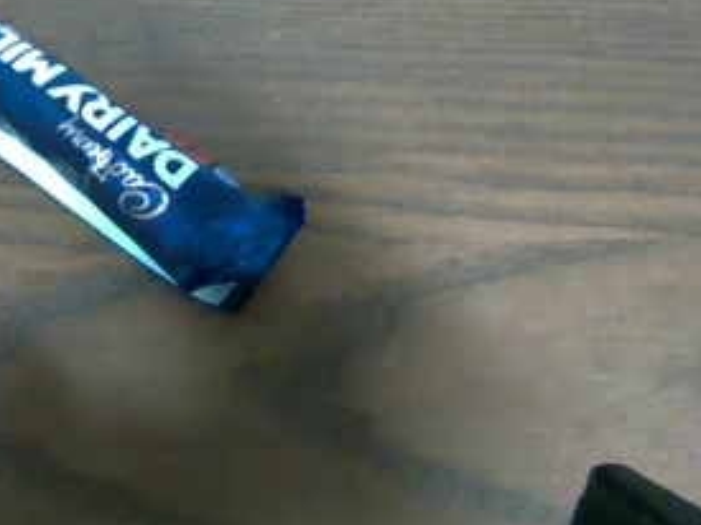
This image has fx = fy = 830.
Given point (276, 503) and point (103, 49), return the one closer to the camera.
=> Of the two, point (276, 503) and point (103, 49), the one nearest the camera is point (276, 503).
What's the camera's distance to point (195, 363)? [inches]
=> From where the picture was taken, point (195, 363) is about 7.8 inches away.
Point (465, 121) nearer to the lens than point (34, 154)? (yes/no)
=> No.
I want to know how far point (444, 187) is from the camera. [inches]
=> Point (444, 187) has a depth from the camera of 8.9 inches.
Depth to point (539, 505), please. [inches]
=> Judging by eye, point (539, 505) is 8.0 inches from the camera.
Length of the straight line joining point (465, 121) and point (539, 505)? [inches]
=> Straight-line distance, point (465, 121) to point (539, 505): 3.9 inches.
